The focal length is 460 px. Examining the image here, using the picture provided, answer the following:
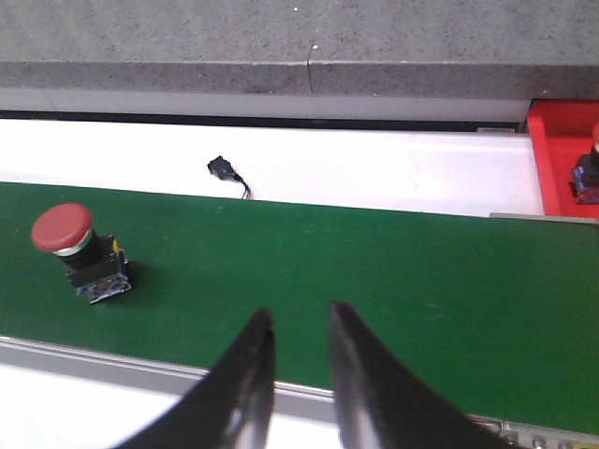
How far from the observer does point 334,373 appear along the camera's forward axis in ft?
0.333

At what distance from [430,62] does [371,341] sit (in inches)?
15.80

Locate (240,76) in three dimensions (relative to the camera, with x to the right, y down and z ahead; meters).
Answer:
(-0.060, -0.146, 0.491)

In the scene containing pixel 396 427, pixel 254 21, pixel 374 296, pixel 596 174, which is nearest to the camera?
pixel 396 427

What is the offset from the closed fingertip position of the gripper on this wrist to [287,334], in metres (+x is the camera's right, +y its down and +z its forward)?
(-0.009, 0.050, 0.196)

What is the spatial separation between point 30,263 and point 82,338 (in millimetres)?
95

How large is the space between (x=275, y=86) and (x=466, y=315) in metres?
0.309

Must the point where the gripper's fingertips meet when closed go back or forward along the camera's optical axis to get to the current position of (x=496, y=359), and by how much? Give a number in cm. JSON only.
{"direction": "forward", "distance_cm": 16.7}

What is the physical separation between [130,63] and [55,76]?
0.111 meters

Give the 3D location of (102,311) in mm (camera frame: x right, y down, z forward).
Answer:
(-142, 72, 339)

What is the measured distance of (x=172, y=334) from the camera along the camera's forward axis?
0.323 m

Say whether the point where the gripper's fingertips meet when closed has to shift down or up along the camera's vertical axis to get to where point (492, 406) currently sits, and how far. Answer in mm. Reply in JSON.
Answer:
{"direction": "down", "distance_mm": 79}

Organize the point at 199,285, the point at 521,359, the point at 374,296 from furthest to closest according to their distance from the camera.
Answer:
the point at 199,285, the point at 374,296, the point at 521,359

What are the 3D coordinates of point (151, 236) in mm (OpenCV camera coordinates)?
(-120, 19, 381)

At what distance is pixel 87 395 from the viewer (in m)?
0.373

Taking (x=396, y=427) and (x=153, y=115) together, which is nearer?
(x=396, y=427)

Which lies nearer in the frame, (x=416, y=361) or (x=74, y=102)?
(x=416, y=361)

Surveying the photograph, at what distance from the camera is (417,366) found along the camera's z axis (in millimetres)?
287

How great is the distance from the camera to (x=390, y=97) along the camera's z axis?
49.7 cm

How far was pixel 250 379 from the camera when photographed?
0.079 meters

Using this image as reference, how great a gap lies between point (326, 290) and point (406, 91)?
0.241 m

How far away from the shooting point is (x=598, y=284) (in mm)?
306

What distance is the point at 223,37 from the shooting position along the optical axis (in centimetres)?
51.3

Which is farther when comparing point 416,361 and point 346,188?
point 346,188

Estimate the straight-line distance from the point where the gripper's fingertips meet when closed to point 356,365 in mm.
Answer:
36

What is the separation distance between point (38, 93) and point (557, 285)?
24.15 inches

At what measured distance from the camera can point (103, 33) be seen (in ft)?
1.824
